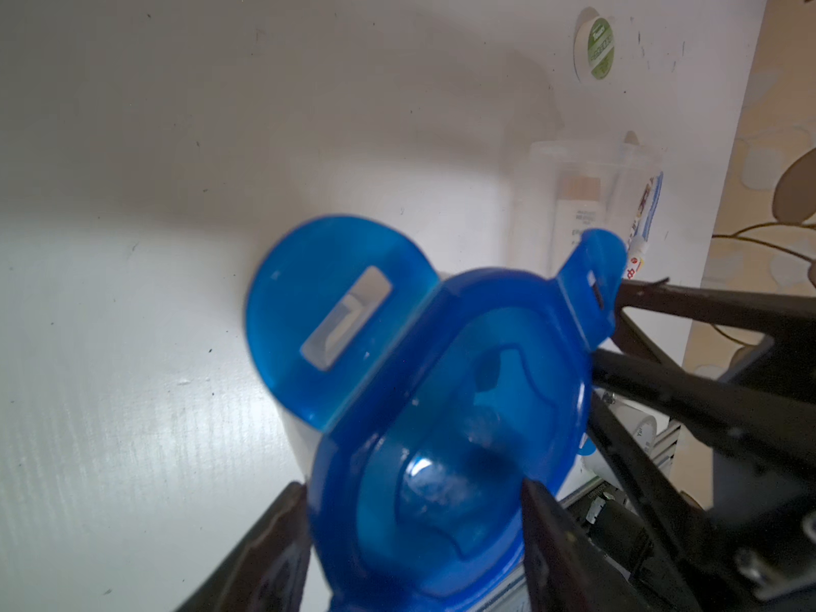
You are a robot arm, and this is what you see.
The side-to-side move that centers the gripper on the green-white disc at (601,49) is 161 millimetres right.
The side-to-side move that centers the gripper on the tube at (643,211) is 263 millimetres right.
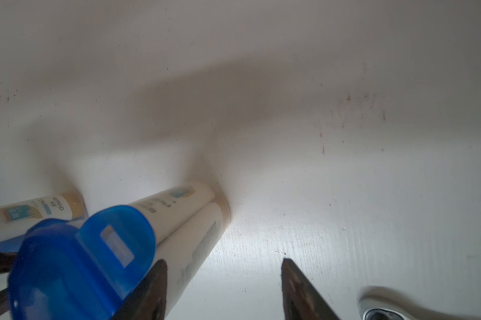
The side-to-side move that centers the gripper on the toiletry kits at (187,206) is 30 millimetres left.
